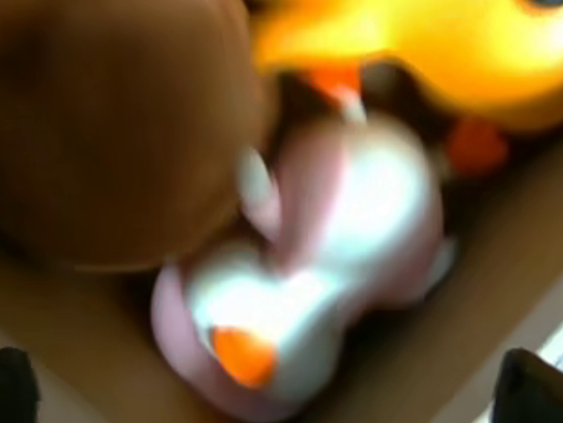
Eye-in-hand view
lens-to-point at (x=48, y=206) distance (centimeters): 14.7
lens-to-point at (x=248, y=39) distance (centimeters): 15.1
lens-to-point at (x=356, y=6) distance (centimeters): 15.4
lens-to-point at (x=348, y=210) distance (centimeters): 15.2
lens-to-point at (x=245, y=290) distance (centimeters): 15.8
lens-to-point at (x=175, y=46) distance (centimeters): 13.5
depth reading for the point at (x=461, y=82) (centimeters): 15.8
